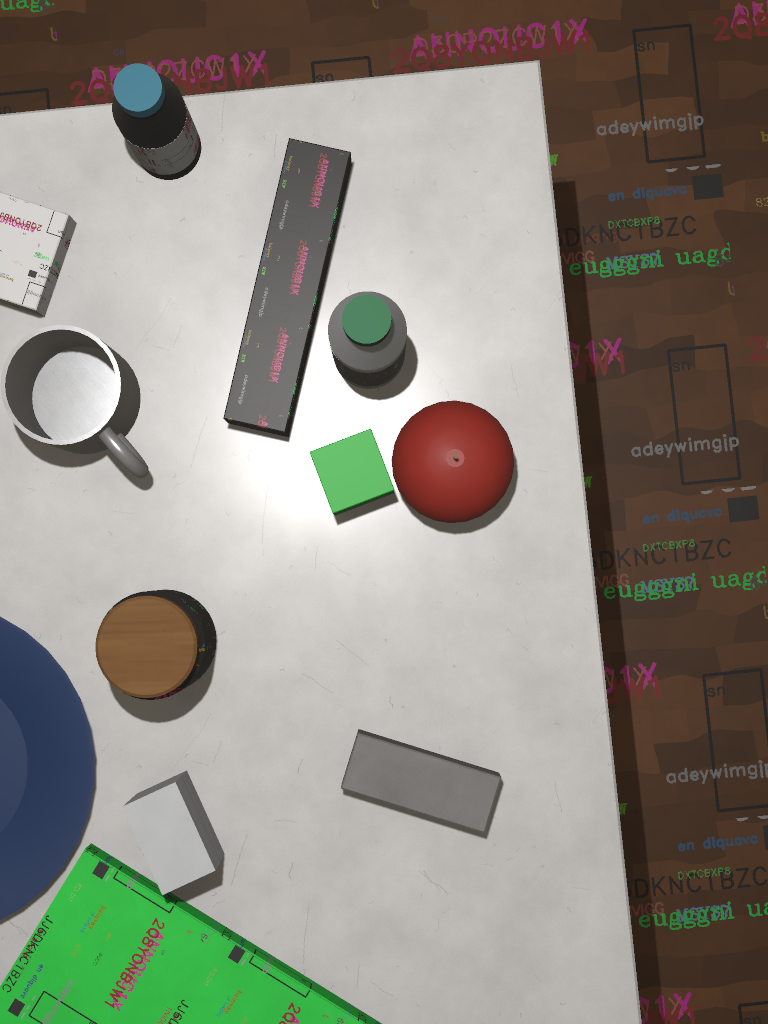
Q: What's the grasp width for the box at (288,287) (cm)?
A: Roughly 4.6 centimetres.
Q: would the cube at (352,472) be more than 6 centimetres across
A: No.
